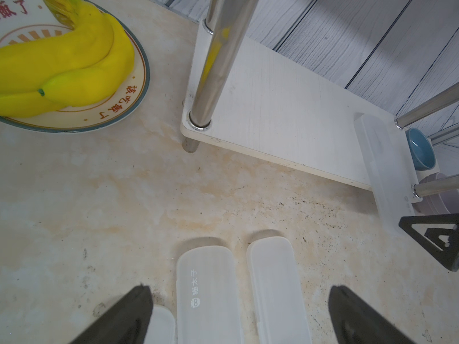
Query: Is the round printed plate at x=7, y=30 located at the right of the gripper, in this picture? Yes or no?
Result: No.
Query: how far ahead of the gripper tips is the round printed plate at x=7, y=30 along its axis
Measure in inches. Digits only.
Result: 8.6
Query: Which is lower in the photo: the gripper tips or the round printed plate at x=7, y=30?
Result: The gripper tips.
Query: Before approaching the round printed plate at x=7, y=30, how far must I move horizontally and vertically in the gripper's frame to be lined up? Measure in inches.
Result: 10.5 to the left / 5.3 up
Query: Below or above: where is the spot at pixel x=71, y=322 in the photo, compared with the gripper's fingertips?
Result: Below.
